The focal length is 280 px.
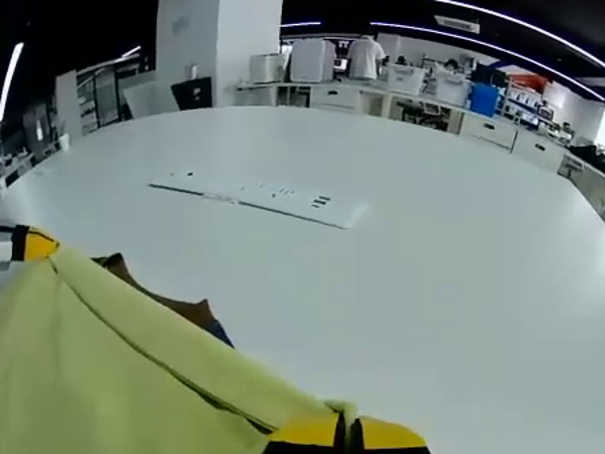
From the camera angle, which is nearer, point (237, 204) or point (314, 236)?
point (314, 236)

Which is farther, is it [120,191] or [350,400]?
[120,191]

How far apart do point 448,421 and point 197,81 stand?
9.179 feet

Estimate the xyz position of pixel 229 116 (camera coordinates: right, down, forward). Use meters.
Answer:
(-0.222, -0.333, 0.771)

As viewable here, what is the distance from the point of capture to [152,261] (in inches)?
8.39

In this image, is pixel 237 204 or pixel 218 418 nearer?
pixel 218 418

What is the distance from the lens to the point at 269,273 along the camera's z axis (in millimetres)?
196

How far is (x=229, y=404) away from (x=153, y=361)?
0.182ft

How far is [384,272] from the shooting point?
0.194m

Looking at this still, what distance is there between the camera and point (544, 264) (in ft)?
0.662

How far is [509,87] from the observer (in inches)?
153.18

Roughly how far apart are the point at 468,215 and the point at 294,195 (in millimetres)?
193

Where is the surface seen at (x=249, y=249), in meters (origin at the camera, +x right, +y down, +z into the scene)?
(-0.042, 0.017, 0.220)

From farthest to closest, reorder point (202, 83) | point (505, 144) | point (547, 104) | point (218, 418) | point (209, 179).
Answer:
point (547, 104) > point (202, 83) > point (505, 144) > point (209, 179) > point (218, 418)

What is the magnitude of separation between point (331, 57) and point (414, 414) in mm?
2533

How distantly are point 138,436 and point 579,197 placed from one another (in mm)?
799

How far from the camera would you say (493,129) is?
1.545 metres

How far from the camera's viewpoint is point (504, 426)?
8.7cm

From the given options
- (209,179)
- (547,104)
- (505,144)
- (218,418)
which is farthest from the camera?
(547,104)

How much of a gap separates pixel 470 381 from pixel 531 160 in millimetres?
2126

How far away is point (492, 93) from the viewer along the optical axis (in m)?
1.552

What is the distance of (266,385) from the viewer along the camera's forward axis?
11.3 cm

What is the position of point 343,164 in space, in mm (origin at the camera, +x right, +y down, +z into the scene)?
(55, -89, 384)
